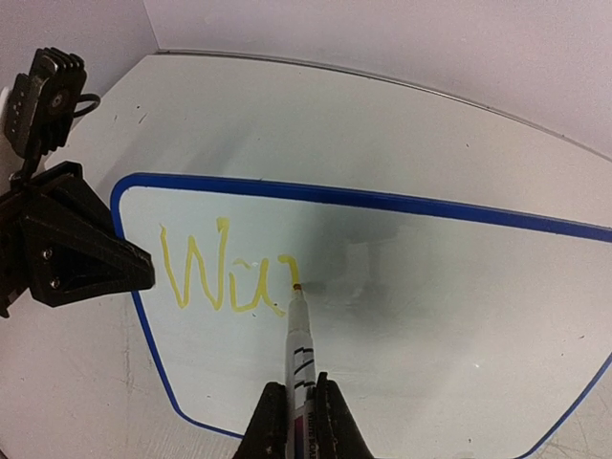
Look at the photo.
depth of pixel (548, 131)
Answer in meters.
approximately 0.436 meters

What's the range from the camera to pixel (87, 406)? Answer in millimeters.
approximately 255 millimeters

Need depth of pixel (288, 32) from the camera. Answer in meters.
approximately 0.505 meters

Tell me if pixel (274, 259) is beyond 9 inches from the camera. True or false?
false

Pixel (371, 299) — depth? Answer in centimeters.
approximately 14.5 centimeters

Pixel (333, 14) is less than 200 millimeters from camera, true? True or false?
false

